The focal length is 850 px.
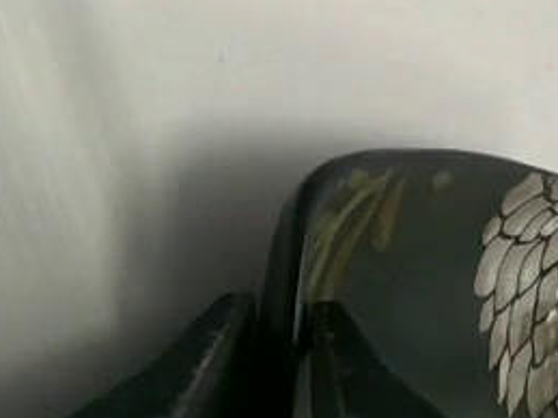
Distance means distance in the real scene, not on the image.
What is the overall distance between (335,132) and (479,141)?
9.1 centimetres

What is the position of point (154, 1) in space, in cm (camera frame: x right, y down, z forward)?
(-2.0, -3.3, 13.5)

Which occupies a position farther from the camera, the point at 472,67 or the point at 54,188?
the point at 472,67

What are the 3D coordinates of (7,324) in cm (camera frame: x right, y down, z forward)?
(-3.5, 1.5, 11.0)

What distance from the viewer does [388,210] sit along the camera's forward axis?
0.162m

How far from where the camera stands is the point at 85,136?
0.400ft

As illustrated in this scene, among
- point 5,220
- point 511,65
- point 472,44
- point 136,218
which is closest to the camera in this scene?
point 5,220

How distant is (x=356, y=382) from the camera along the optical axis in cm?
9.9

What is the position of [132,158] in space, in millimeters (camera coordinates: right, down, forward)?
(-22, -8, 130)

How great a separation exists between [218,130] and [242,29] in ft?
0.068

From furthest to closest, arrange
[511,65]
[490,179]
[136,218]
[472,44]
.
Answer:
[511,65]
[472,44]
[490,179]
[136,218]

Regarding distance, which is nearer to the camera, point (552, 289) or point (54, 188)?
point (54, 188)

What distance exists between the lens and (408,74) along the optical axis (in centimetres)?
21.6

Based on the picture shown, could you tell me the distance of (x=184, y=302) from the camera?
141 millimetres

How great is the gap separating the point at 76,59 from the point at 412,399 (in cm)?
6.7

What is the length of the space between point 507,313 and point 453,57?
3.24 inches

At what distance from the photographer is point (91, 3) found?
0.124 metres

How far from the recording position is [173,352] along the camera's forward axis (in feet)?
0.366

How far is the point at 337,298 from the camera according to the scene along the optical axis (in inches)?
5.95

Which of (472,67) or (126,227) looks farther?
(472,67)

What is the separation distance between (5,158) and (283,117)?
0.068 metres

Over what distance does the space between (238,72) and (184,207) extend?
0.029 meters

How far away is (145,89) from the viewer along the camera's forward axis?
0.133m
